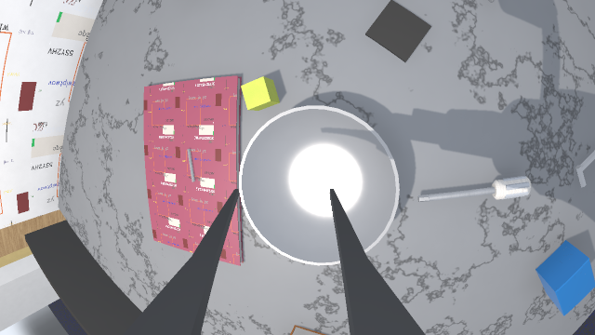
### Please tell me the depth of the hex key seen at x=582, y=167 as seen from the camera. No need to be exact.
I'd say 17 centimeters.

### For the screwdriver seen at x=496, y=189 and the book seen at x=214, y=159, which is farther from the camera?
I think the book.

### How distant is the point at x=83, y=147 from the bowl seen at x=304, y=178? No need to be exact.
roughly 44 centimeters

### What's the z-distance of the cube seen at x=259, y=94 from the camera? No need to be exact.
Depth: 25 centimeters.

